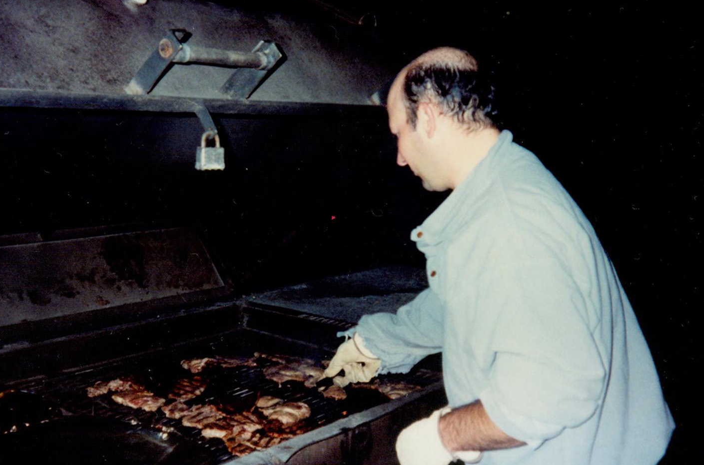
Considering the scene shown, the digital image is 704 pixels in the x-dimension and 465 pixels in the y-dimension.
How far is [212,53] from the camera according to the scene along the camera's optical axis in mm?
1904

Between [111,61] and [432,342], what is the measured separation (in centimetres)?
173

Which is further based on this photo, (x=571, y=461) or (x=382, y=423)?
(x=382, y=423)

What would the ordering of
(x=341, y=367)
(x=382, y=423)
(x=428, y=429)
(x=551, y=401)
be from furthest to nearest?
(x=341, y=367) > (x=382, y=423) > (x=428, y=429) > (x=551, y=401)

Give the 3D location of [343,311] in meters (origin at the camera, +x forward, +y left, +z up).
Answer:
(3.79, 0.06, -0.55)

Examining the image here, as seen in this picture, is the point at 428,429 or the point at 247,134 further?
the point at 247,134

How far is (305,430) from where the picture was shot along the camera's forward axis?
262 centimetres

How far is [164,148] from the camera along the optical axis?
303cm

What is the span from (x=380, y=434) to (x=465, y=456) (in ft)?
2.30

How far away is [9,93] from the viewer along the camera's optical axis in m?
1.65

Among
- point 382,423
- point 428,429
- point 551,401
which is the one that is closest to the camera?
point 551,401

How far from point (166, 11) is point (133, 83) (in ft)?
1.24

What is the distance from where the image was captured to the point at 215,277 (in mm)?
3983

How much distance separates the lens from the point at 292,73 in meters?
2.37

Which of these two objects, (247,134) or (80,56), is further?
(247,134)

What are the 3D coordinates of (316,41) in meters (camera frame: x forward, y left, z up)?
(2.55, 0.16, 0.89)

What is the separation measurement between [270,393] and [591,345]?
2.06 metres

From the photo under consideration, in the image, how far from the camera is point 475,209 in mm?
1684

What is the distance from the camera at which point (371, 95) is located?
265 centimetres

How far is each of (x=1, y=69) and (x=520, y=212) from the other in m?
1.57

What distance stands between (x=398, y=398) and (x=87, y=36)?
197 cm

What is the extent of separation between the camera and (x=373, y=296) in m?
4.27

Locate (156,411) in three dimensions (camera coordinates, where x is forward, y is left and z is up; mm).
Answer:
(2786, 991, -913)
